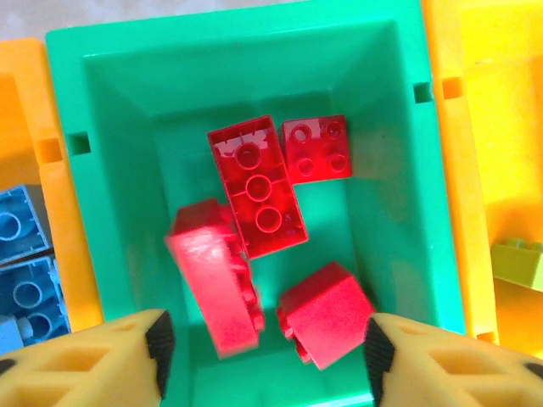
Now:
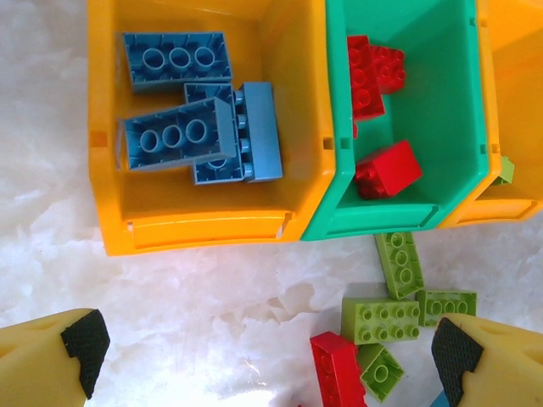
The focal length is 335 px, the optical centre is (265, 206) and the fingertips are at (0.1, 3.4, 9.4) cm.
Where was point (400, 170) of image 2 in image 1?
[336, 323]
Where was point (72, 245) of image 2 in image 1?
out of view
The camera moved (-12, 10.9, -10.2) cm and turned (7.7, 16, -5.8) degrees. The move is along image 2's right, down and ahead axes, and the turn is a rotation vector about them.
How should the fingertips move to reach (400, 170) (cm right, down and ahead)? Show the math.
Same point in image 1: (336, 323)
Lens distortion: small
Corrected for the turn = (336, 323) rotated by (-7.7, -16, 5.8) degrees = (228, 376)
Parallax in y = 376 − 170 = 206 px
Pixels from centre = 376 − 206 = 170 px
Depth = (focal length × move down − pixels from centre × move ahead) / parallax = (335 × 10.9 − 170 × (-10.2)) / 206 = (3651.5 − (-1734)) / 206 = 5385.5 / 206 = 26.1 cm
Right of the camera = (x − centre x) × depth / focal length = (400 − 265) × 26.1 / 335 = 10.5 cm
Down from the camera = (y − centre y) × depth / focal length = (170 − 206) × 26.1 / 335 = -2.8 cm
Offset = (right, down, depth) − fingertips = (10.5, -2.8, 26.1) − (0.1, 3.4, 9.4) = (10.4, -6.2, 16.7) cm
Between the fingers? no
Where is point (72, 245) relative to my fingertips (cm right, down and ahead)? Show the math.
Same point in image 1: out of view, so can't triangulate
Depth by eye ≈ 20.5 cm
Right of the camera ≈ -12.0 cm
Down from the camera ≈ 2.4 cm
Offset = (right, down, depth) − fingertips = (-12.0, 2.4, 20.5) − (0.1, 3.4, 9.4) = (-12.1, -1.0, 11.1) cm
Between the fingers? no
